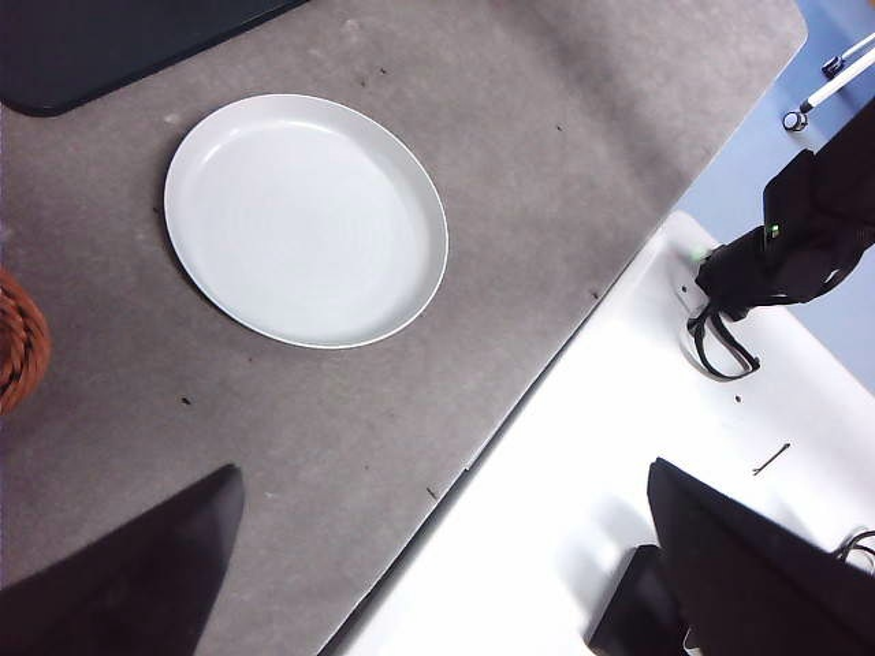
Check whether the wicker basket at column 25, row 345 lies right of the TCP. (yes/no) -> no
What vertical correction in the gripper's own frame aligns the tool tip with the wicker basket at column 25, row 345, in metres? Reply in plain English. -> In the gripper's own frame, the vertical correction needed to align with the wicker basket at column 25, row 345 is 0.034 metres down.
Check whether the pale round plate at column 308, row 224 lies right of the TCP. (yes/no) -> no
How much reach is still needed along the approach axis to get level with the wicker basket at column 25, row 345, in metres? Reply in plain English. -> The gripper's remaining advance to be level with the wicker basket at column 25, row 345 is 0.154 metres.
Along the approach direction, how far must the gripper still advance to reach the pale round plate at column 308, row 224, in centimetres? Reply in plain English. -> Along the gripper's pointing direction, the pale round plate at column 308, row 224 lies ahead of the fingertips by 31.6 centimetres.
